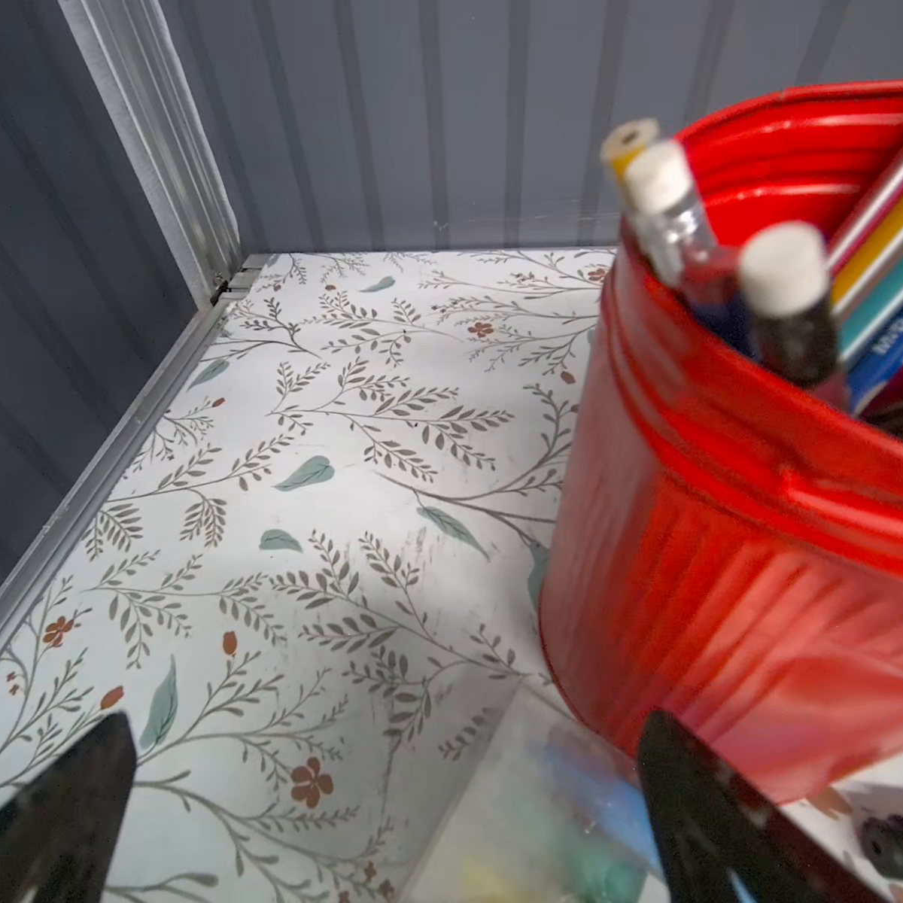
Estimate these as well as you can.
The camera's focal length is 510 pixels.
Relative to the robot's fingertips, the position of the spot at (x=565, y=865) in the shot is lower.
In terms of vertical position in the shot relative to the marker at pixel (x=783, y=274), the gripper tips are further down.
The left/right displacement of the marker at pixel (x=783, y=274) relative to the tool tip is 4.3 centimeters right.
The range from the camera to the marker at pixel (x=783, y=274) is 5.3 centimeters.
